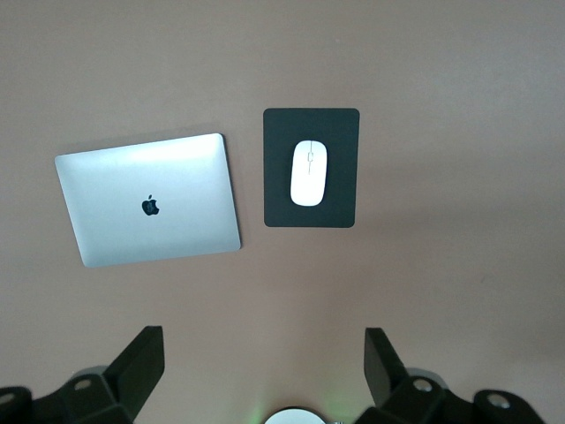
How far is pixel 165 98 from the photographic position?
22.98 inches

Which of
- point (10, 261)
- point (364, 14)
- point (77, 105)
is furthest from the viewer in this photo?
point (10, 261)

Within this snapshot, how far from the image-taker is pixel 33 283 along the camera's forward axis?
2.180ft

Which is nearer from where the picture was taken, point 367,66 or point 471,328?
point 367,66

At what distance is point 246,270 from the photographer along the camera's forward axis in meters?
0.651

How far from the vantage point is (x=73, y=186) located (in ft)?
2.014

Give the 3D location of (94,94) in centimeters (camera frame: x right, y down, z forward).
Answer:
(-33.0, -20.8, 58.4)

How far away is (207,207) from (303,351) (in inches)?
13.57

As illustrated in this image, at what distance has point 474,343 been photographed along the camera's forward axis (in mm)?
676

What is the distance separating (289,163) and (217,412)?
54.5 centimetres

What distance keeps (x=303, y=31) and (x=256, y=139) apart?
19.0 centimetres

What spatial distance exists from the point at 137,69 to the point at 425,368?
0.784m

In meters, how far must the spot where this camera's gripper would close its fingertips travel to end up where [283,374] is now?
0.597

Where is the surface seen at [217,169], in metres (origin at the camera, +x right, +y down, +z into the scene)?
(-0.118, -0.081, 0.598)

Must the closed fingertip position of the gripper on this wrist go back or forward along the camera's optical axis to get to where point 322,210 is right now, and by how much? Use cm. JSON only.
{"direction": "forward", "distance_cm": 45.7}

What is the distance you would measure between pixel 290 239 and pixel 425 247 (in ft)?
0.825

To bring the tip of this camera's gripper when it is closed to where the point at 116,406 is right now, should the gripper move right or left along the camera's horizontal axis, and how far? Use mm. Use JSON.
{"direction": "left", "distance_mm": 33}

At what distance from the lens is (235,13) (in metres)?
0.553

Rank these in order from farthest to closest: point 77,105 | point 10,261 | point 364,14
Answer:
point 10,261 → point 77,105 → point 364,14

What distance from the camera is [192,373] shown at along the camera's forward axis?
0.704 m

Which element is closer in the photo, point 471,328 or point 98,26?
point 98,26

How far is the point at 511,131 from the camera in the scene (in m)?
0.584

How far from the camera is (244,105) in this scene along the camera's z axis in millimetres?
584

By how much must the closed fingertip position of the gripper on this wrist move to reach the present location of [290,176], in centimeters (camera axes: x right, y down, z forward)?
(2.0, -13.2, 44.5)

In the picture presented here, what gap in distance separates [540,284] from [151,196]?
2.447ft

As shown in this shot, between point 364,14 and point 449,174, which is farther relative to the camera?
point 449,174

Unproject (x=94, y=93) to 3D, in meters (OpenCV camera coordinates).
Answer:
(-0.328, -0.211, 0.584)
